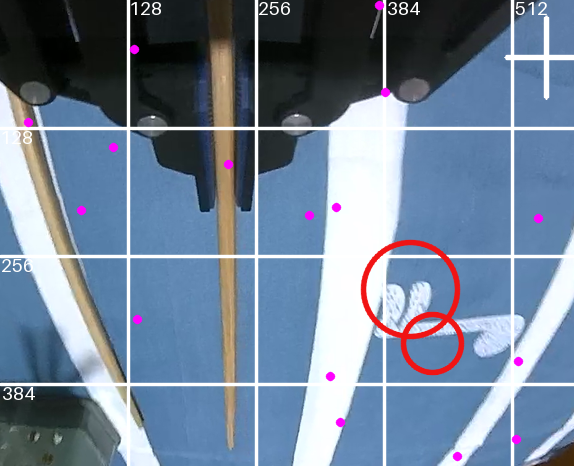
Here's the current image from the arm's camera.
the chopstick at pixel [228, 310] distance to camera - 162 mm
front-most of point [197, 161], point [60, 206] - Point [197, 161]
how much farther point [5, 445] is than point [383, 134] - 28 mm
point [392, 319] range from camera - 177 mm
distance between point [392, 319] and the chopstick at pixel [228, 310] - 80 mm
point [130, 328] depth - 170 mm
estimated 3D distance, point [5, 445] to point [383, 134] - 268 mm
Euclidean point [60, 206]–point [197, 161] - 78 mm
